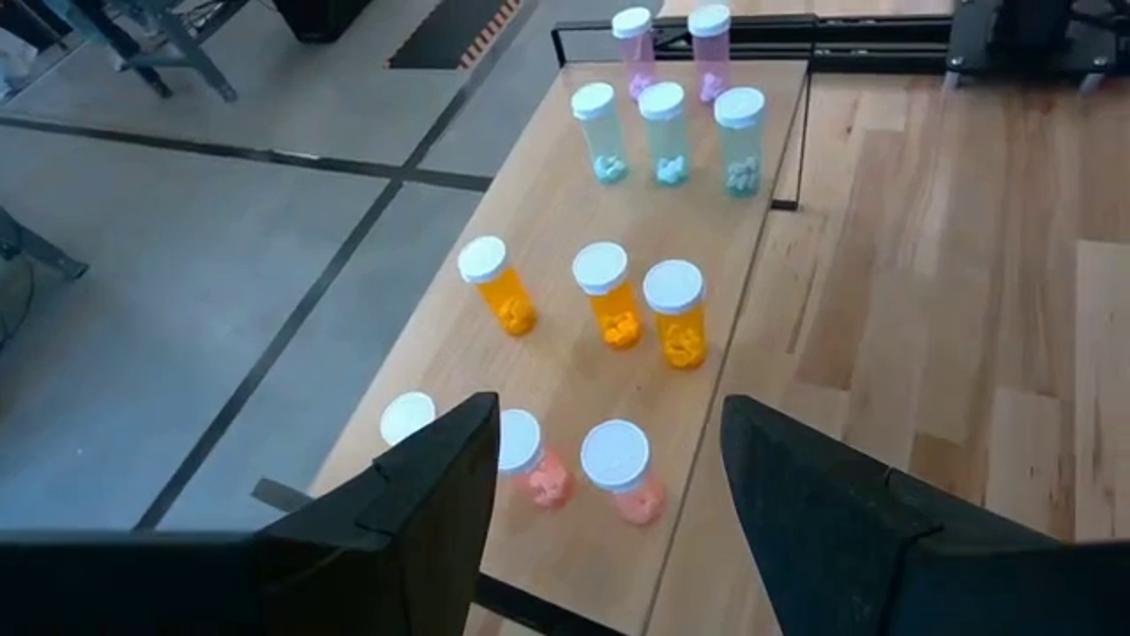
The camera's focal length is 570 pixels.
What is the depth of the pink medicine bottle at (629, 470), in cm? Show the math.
Actual span ≈ 2.1 cm
Edge pixels: (600, 486), (649, 461)
Span in pixels = sqrt((649 - 600)^2 + (486 - 461)^2) = 55 px
Distance = focal length * actual span / span in pixels = 570 * 2.1 / 55 = 21.8 cm
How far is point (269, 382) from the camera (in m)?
1.792
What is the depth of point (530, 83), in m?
2.341
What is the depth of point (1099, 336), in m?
0.395
